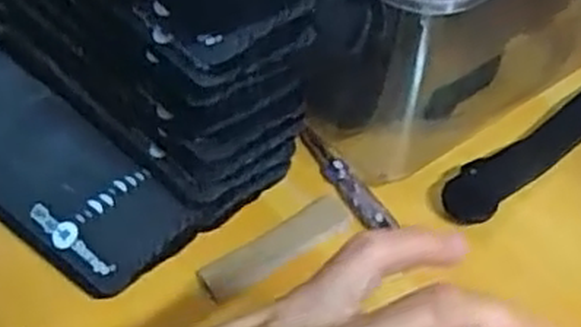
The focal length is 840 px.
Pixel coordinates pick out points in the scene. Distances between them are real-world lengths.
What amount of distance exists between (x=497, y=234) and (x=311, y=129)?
0.369 ft

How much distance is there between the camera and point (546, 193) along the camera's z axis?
1.518 ft

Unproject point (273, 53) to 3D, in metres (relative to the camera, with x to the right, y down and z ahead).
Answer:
(-0.008, -0.051, 0.389)

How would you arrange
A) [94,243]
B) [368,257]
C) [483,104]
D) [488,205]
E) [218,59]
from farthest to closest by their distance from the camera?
[483,104] > [488,205] > [94,243] > [218,59] > [368,257]

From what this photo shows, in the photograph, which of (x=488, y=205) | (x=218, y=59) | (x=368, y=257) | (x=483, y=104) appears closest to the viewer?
(x=368, y=257)

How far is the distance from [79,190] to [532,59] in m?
0.298

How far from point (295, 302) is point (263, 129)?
16.6 cm

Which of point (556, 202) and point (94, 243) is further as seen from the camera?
point (556, 202)

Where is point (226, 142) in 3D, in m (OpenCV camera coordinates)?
(-0.030, -0.010, 0.398)

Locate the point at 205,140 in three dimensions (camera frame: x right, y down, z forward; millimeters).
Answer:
(-41, -11, 401)

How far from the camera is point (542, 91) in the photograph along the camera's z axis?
51.9 cm

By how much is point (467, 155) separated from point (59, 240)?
0.738 feet

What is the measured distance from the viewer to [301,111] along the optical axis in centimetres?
43.4

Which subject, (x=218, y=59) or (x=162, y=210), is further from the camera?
(x=162, y=210)

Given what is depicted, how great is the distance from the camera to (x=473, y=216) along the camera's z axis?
1.446 feet

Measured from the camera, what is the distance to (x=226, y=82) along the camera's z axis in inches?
14.80

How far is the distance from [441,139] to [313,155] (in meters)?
0.075

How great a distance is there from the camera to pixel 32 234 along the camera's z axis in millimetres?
411

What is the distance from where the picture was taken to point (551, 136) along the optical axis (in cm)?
49.3

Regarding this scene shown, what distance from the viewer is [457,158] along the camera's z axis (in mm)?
467

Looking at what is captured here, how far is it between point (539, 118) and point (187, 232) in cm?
22.7

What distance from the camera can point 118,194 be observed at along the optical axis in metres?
0.424

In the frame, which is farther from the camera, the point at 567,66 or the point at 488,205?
the point at 567,66
